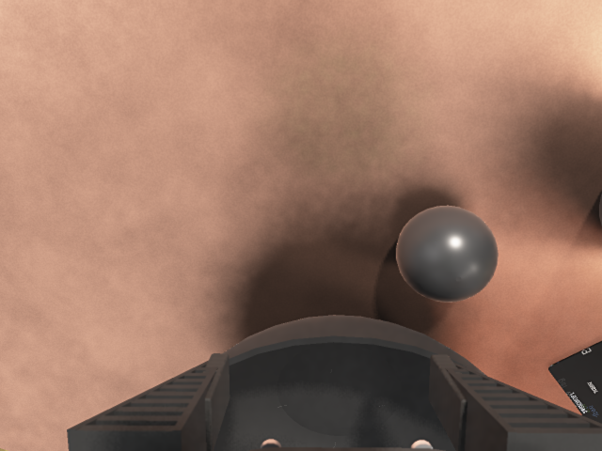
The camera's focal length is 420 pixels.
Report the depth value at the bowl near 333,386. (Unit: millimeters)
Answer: around 246 mm
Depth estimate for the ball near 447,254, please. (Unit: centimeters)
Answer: around 16.5 cm
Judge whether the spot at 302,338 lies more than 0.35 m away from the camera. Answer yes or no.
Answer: no
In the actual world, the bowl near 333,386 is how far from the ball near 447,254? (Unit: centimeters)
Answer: around 12.2 cm
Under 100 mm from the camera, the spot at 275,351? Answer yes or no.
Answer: no
